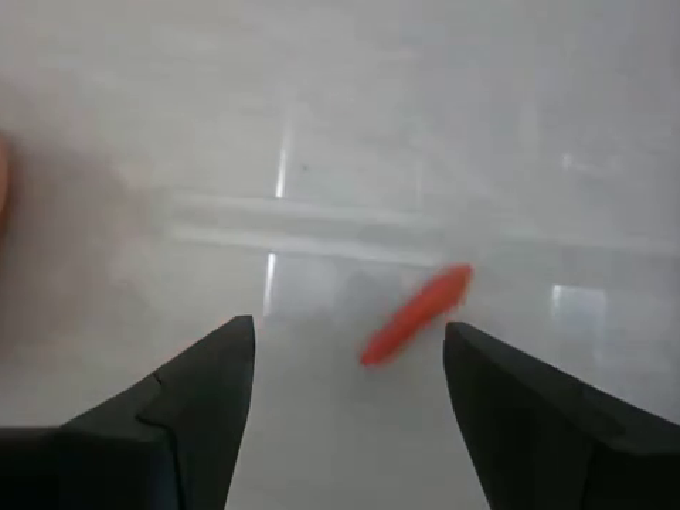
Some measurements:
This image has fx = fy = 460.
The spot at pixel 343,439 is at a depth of 19 centimetres.
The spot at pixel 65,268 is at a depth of 21 centimetres.
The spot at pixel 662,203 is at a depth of 20 centimetres.
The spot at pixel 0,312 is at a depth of 21 centimetres.
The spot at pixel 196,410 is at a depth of 6 centimetres.
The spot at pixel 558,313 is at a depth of 19 centimetres.
